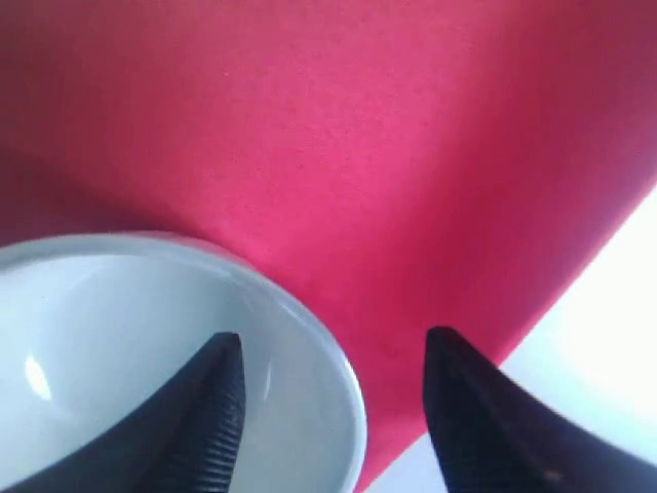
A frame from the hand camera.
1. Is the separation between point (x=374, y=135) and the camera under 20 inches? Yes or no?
Yes.
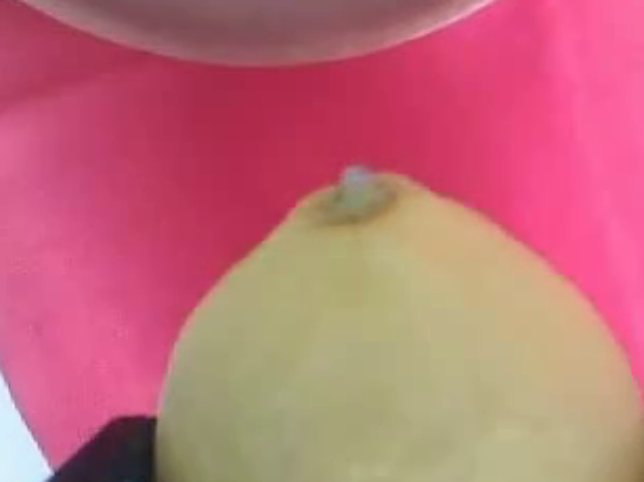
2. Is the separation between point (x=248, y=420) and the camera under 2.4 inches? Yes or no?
No.
